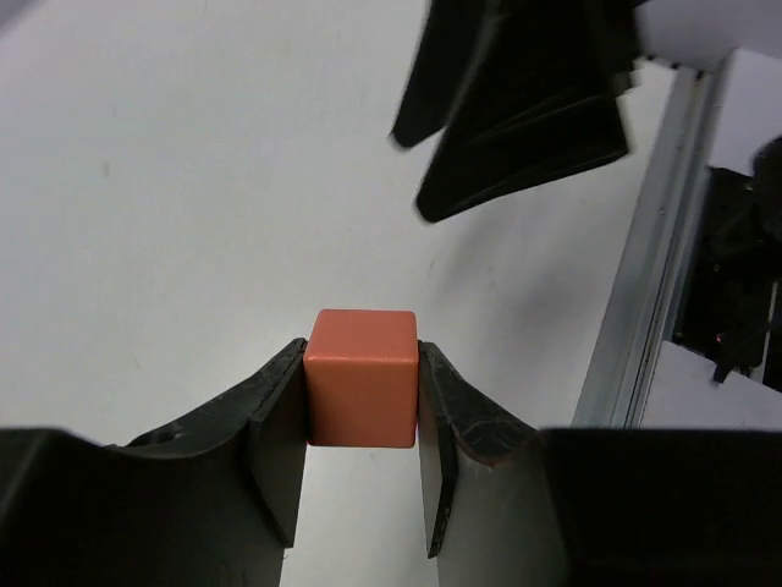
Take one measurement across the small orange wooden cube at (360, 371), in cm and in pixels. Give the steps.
Real span ≈ 3.7 cm
Opposite edges: (359, 447), (362, 310)
Span in pixels = √((362 - 359)² + (447 - 310)²) = 137 px
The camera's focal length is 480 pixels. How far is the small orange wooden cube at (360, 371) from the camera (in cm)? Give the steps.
Depth = focal length · real span / span in pixels = 480 · 3.7 / 137 = 13.0 cm
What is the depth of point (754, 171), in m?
0.36
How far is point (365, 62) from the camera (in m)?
0.52
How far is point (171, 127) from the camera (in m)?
0.48
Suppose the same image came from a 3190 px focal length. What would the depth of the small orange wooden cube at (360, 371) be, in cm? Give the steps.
Depth = focal length · real span / span in pixels = 3190 · 3.7 / 137 = 86.2 cm
